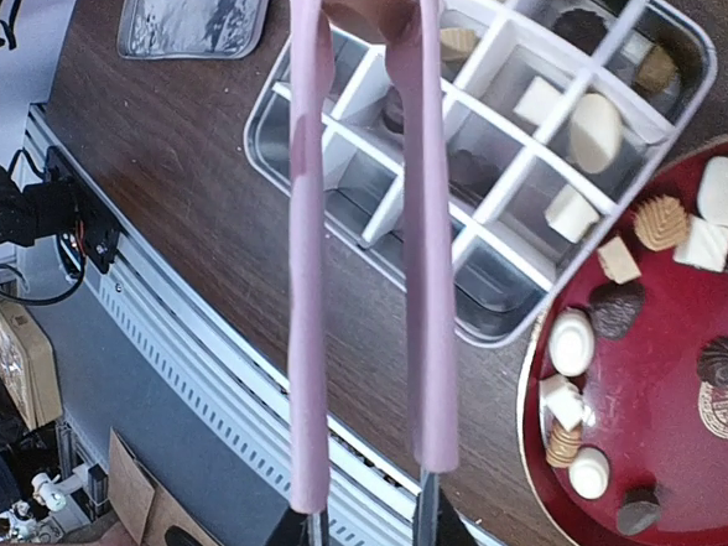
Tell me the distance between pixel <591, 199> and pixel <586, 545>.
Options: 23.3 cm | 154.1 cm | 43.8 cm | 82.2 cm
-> 23.3 cm
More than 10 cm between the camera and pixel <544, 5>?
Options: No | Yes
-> Yes
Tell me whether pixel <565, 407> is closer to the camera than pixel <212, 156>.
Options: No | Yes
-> Yes
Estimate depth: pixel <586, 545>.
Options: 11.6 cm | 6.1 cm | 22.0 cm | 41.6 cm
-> 22.0 cm
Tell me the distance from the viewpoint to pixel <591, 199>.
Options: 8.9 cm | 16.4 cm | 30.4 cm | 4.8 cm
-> 16.4 cm
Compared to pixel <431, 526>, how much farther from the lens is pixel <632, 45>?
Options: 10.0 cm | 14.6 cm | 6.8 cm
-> 10.0 cm
